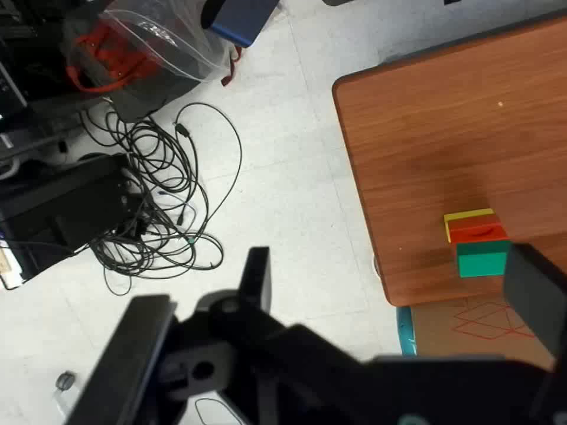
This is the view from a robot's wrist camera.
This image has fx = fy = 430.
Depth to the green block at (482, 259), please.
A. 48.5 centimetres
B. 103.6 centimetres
A.
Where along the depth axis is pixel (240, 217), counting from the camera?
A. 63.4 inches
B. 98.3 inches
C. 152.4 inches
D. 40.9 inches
A.
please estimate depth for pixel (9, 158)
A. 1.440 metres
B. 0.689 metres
A.
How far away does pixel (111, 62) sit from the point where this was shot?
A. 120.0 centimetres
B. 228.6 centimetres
A.
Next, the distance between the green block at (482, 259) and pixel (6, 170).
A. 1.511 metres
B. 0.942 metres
A.
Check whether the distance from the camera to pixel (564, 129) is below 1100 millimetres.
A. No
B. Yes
B.
